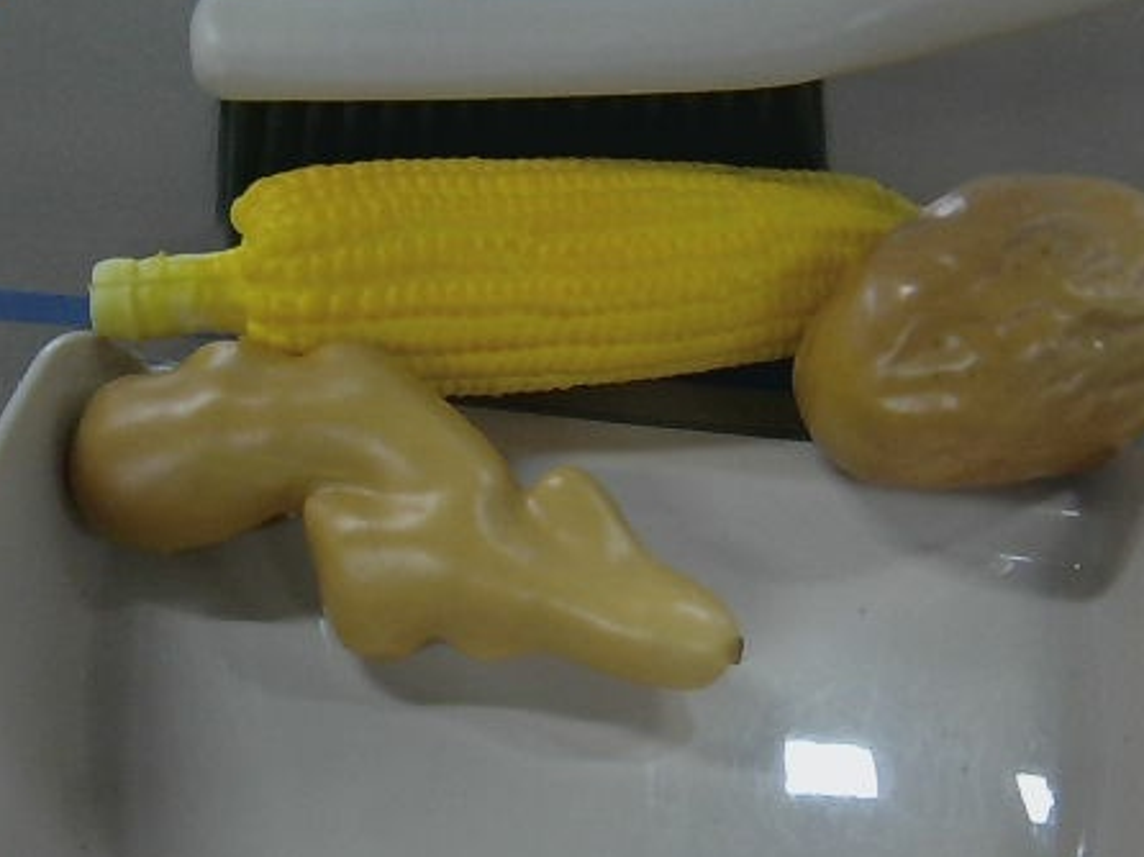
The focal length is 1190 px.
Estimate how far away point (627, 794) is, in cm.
22.5
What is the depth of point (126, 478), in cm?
22.5
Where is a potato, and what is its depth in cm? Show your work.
Location: (1006, 342)
Edge pixels: (1006, 178), (1006, 483)
Span in pixels = 483 - 178 = 305 px
Actual span: about 6.0 cm
Depth = focal length * actual span / span in pixels = 1190 * 6.0 / 305 = 23.4 cm
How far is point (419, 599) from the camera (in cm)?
21.3
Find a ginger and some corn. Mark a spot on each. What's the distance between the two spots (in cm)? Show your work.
Ginger: at (432, 547), depth: about 21.2 cm
Corn: at (504, 273), depth: about 23.1 cm
Gap across the image: about 5.5 cm
Depth gap = 23.1 - 21.2 = 1.9 cm
Distance = sqrt(gap across the image^2 + depth gap^2) = sqrt(5.5^2 + 1.9^2) = 5.8 cm
